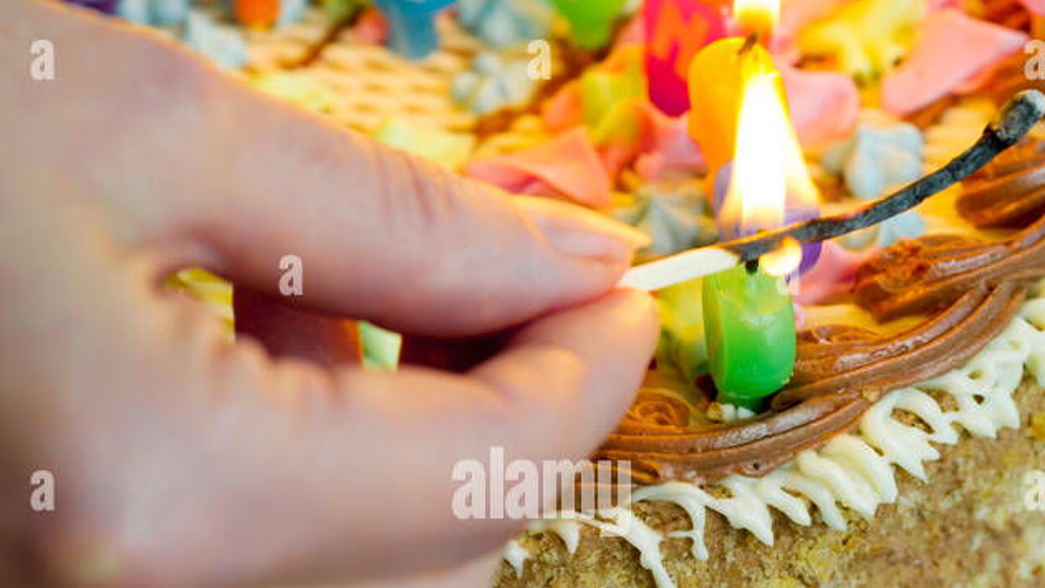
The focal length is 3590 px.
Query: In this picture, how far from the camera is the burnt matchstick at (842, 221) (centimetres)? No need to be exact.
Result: The camera is separated from the burnt matchstick at (842, 221) by 46 centimetres.
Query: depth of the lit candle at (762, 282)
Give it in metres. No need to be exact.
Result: The depth of the lit candle at (762, 282) is 0.48 metres.
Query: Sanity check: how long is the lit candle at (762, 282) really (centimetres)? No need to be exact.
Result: Measured along its longest side, the lit candle at (762, 282) is about 4 centimetres.
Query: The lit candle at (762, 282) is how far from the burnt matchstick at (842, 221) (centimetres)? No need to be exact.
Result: Taking depth into account, the burnt matchstick at (842, 221) and the lit candle at (762, 282) are 3 centimetres apart.
